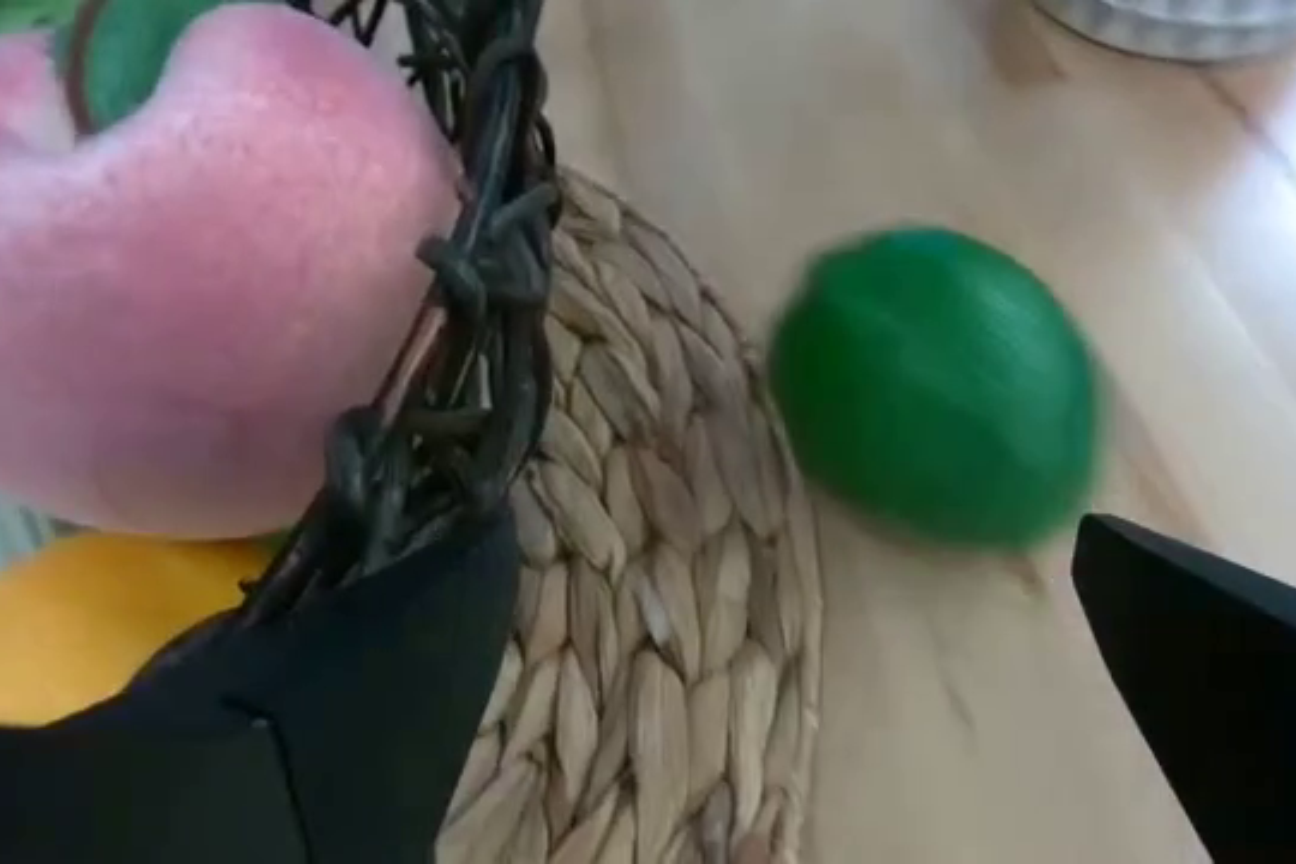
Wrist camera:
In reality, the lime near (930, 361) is 0.08 meters wide.
